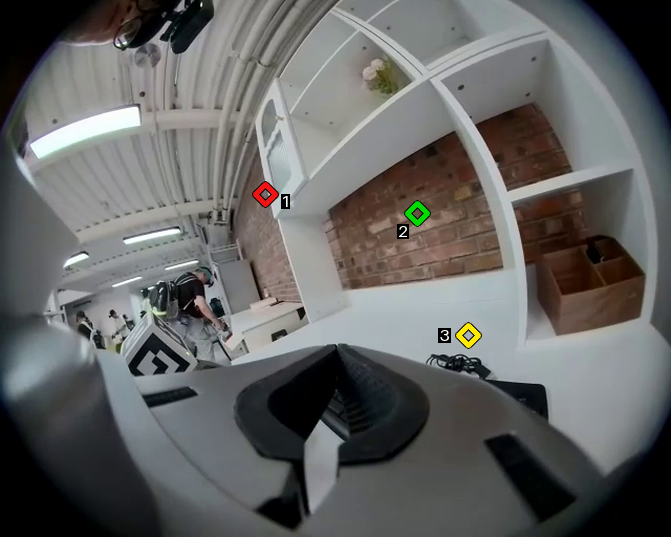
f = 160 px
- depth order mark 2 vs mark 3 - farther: Mark 2.
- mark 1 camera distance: 152 cm.
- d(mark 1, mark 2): 155 cm.
